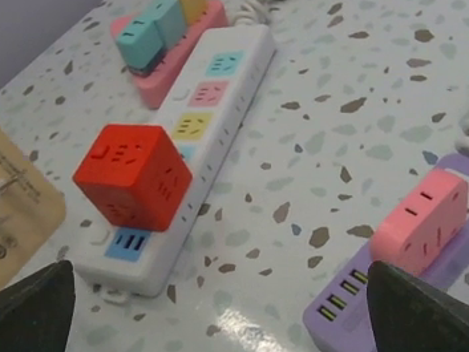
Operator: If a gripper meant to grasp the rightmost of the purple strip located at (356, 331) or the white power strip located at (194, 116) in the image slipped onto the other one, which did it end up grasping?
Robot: the white power strip
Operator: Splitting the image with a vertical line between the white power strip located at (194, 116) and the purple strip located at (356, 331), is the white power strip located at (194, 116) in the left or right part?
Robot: left
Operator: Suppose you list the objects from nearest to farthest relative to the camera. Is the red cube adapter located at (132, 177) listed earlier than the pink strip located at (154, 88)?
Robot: yes
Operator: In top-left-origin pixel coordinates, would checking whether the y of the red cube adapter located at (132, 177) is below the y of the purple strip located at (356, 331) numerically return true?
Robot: yes
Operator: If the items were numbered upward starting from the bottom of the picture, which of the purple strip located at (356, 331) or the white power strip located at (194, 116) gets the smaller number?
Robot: the purple strip
